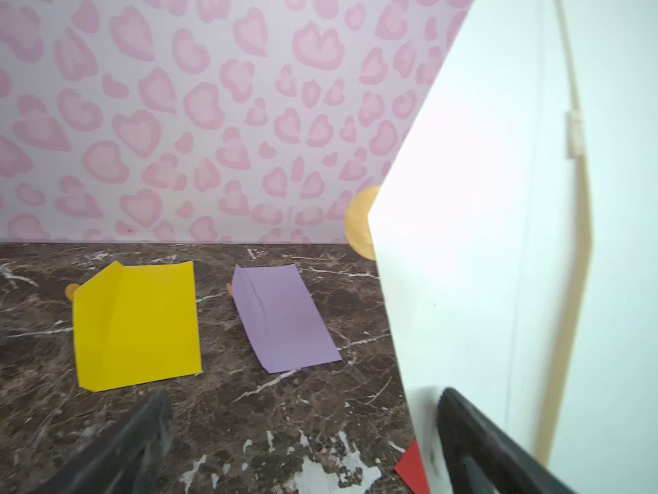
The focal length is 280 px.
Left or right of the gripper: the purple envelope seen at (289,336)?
Left
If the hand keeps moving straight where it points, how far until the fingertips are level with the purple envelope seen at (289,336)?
Approximately 0.254 meters
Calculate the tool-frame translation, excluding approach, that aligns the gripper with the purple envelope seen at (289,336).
Left 0.018 meters, down 0.216 meters
